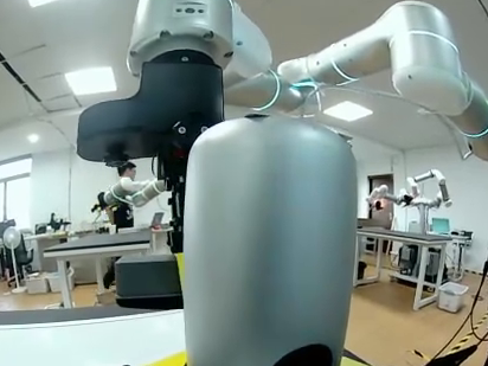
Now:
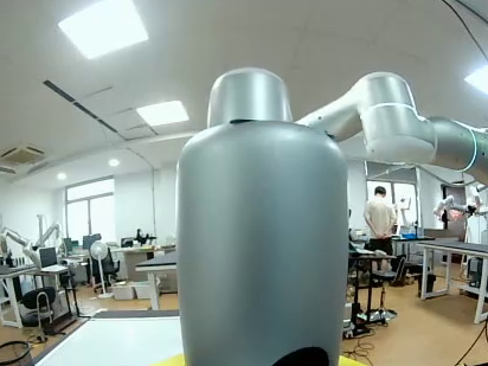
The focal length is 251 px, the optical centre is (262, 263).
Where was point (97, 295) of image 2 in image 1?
[11, 290]
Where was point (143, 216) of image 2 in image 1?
[58, 199]
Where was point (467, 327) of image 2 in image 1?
[407, 314]
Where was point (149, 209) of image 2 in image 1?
[65, 191]
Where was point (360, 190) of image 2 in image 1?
hidden
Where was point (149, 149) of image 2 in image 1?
[70, 124]
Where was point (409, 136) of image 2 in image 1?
[451, 74]
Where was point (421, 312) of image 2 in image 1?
[356, 299]
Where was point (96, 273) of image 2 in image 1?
[9, 264]
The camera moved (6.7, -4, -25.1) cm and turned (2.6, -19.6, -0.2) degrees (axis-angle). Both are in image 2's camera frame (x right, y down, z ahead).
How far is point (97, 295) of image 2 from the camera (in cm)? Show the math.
Match in image 1: (11, 290)
Lens distortion: too large to triangulate
Estimated depth ~ 380.9 cm
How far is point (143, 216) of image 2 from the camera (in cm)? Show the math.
Match in image 1: (58, 199)
Lens distortion: too large to triangulate
Estimated depth ~ 500.7 cm
